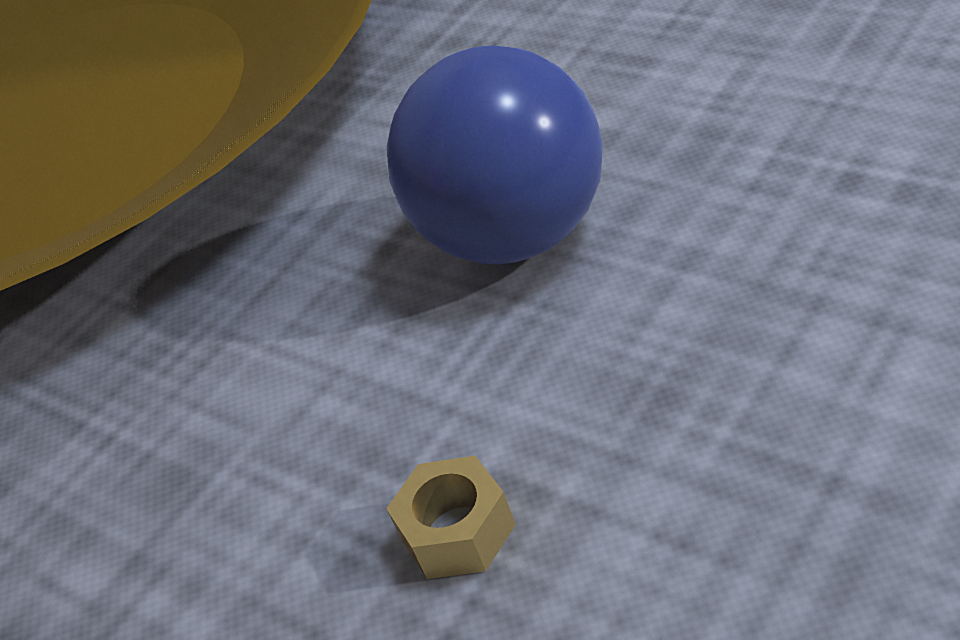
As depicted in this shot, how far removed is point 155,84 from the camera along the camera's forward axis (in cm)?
32.1

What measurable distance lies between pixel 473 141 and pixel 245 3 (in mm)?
147

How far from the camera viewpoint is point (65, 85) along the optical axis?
1.092ft

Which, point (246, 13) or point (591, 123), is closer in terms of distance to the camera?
point (591, 123)

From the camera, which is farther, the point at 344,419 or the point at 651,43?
the point at 651,43

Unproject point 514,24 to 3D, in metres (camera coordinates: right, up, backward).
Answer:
(0.008, 0.072, -0.305)

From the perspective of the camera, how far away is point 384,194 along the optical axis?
0.878ft

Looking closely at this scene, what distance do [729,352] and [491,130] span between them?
0.179ft

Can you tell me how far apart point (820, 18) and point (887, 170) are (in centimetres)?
5.6

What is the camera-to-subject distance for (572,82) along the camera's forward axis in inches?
8.87

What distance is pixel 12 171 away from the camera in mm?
307

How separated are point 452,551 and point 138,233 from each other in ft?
0.427

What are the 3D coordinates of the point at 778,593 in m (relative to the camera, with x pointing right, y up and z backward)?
(0.041, -0.038, -0.175)

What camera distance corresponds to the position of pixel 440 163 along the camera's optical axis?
0.706ft

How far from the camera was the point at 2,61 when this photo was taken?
35.3 cm

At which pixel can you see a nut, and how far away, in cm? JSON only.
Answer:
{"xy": [441, 497], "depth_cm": 19.8}

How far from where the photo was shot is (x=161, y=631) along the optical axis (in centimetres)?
19.8
